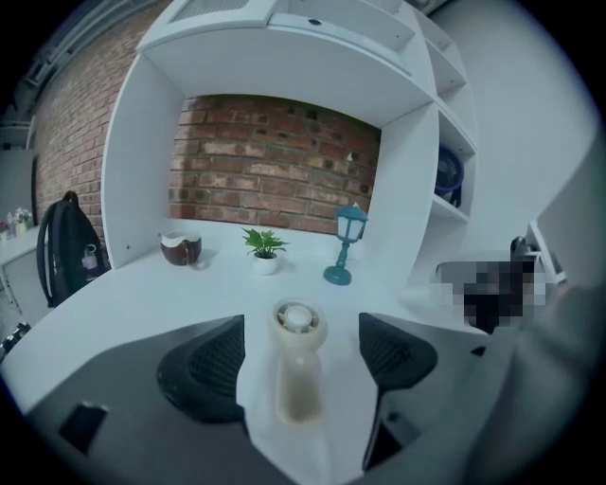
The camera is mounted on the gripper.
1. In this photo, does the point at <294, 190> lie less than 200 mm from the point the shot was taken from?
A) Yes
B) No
B)
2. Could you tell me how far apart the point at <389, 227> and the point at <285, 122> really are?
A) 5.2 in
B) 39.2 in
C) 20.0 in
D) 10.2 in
C)
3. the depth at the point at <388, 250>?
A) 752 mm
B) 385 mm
B)
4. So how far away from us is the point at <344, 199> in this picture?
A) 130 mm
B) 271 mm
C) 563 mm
C)
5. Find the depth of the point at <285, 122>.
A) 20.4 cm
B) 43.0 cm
B)
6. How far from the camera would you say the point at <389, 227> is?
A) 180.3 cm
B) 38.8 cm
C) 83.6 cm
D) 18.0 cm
B)
